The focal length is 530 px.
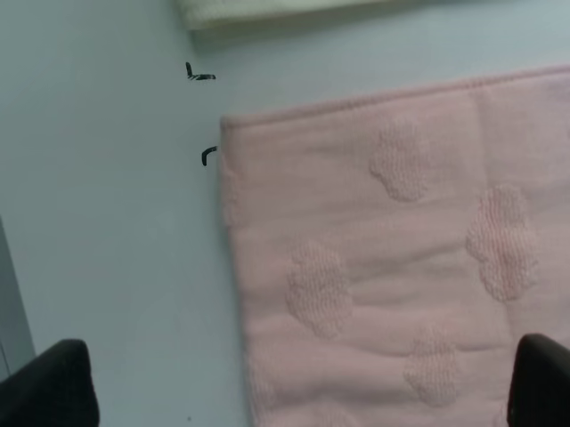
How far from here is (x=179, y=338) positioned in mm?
249

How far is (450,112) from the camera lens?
0.235 meters

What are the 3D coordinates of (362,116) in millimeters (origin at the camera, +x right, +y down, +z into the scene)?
(35, -44, 236)

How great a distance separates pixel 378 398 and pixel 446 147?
0.384ft

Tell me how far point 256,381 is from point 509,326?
116mm

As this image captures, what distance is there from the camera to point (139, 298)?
0.814ft

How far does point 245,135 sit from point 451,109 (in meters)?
0.091

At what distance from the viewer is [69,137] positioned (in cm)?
24.2

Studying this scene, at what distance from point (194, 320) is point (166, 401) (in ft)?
0.133

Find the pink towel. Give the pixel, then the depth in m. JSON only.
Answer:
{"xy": [401, 268], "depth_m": 0.241}

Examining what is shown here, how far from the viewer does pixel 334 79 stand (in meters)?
0.236

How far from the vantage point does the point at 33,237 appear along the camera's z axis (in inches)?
9.73

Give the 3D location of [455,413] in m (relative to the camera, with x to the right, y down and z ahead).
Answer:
(0.078, 0.089, 0.246)

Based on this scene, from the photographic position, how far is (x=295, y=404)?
0.248 m

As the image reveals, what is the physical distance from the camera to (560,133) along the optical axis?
9.22 inches
